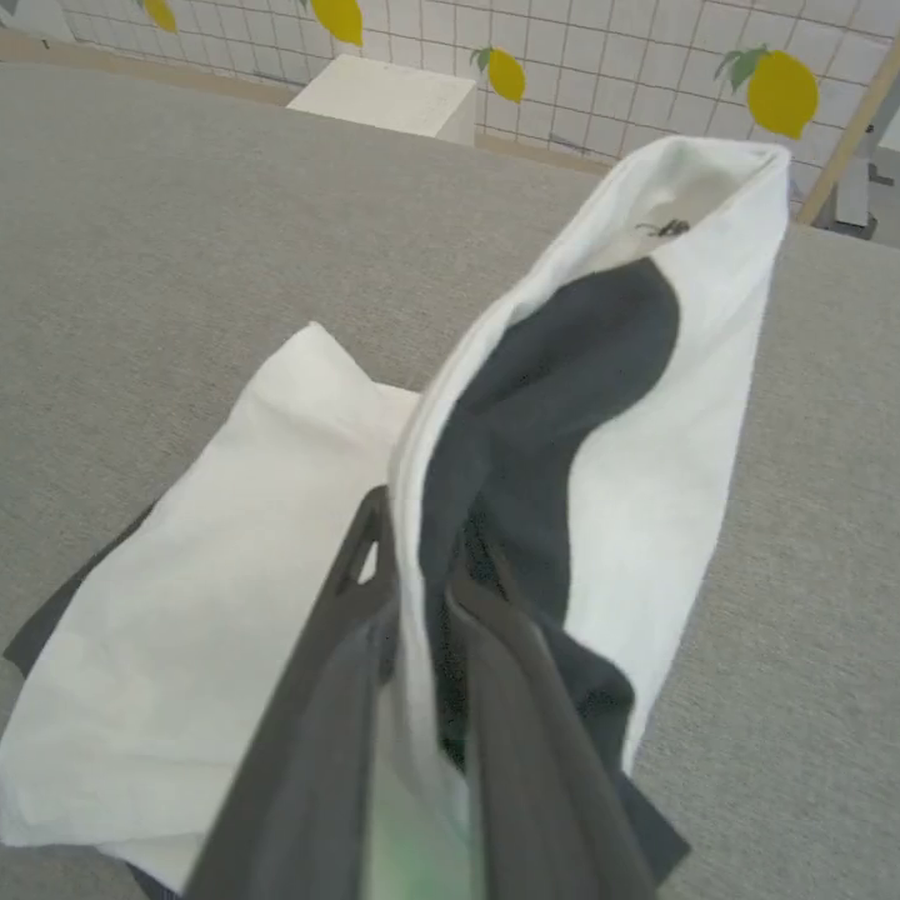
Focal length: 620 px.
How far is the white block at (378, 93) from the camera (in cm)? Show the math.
Physical span ≈ 24.3 cm
Endpoints: (312, 80), (476, 114)
Span in the image = √((476 − 312)² + (114 − 80)²) = 167 px
Depth = focal length × physical span ÷ span in the image = 620 × 24.3 ÷ 167 = 90.2 cm
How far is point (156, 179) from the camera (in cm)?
38.5
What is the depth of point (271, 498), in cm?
22.8
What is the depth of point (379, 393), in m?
0.254
